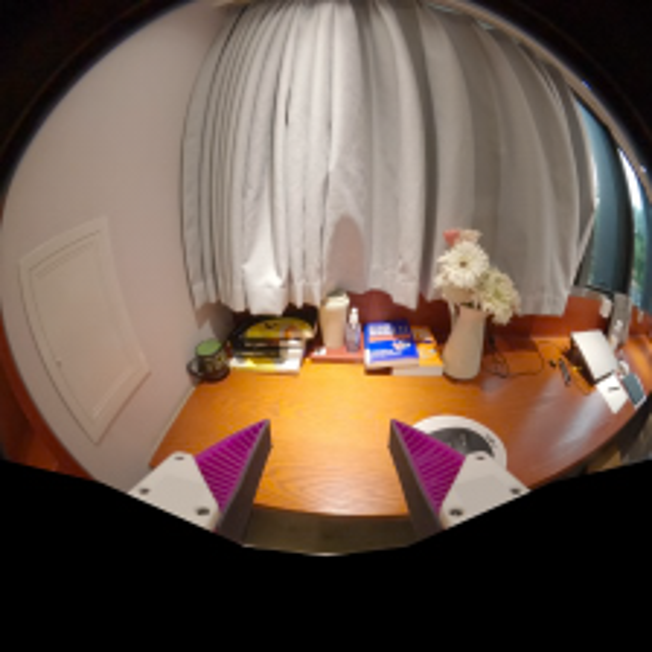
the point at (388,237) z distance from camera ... 674 mm
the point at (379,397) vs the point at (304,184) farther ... the point at (379,397)
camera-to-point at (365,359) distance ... 686 mm
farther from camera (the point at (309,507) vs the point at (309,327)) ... the point at (309,327)
